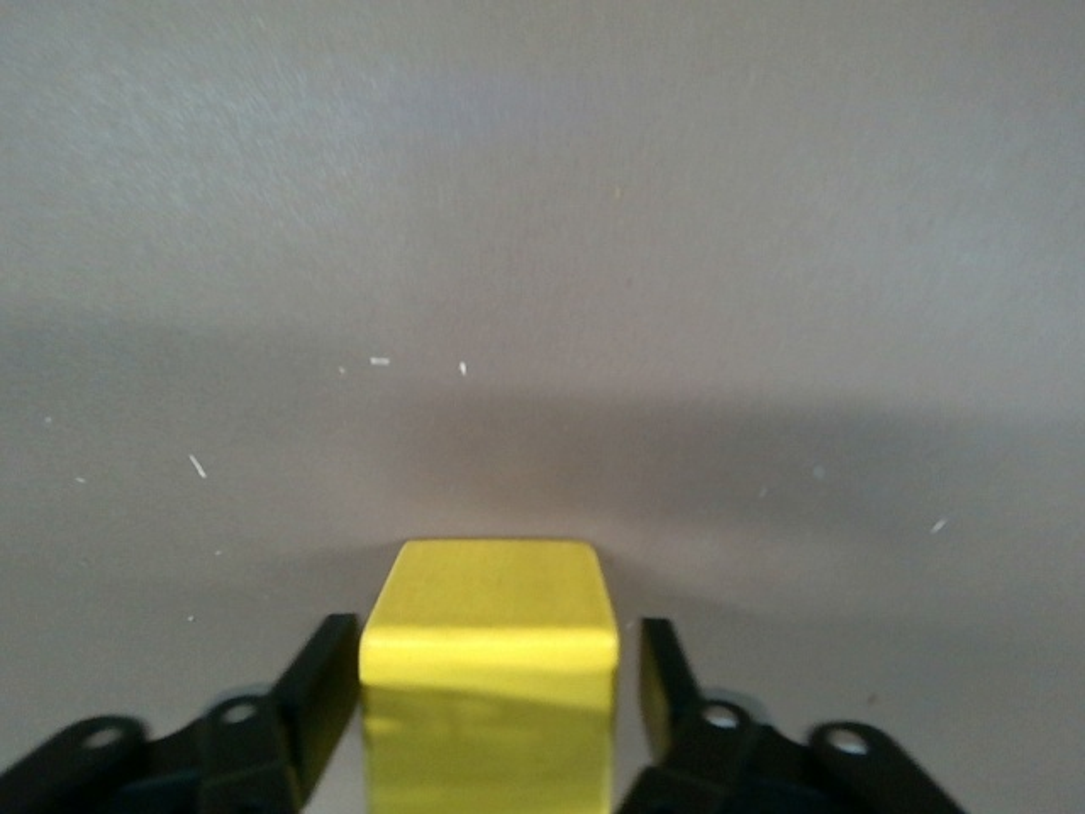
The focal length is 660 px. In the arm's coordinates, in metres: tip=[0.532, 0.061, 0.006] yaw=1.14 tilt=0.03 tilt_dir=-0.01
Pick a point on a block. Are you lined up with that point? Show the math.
Block: at (489, 670)
Spot straight below the gripper: (503, 648)
Gap right in the picture ~ -0.001 m
Gap up in the picture ~ 0.017 m, ignoring height (the point only appears below the landing spot because of the viewpoint)
Picture right, in the arm's axes = (cos(yaw), sin(yaw)) = (cos(1.14), sin(1.14)) = (0.418, 0.909)
Picture up, in the arm's axes = (-sin(yaw), cos(yaw)) = (-0.909, 0.418)
Move = gap right * picture right + gap up * picture up = -0.001 * (0.418, 0.909) + 0.017 * (-0.909, 0.418) = (-0.016, 0.006) m
Target = tip + move = (0.532, 0.061) + (-0.016, 0.006) = (0.516, 0.067) m
Distance to move = sqrt((-0.016)**2 + 0.006**2) = 0.017 m
Lined up (within 0.02 m)? 0.017 < 0.02, so yes
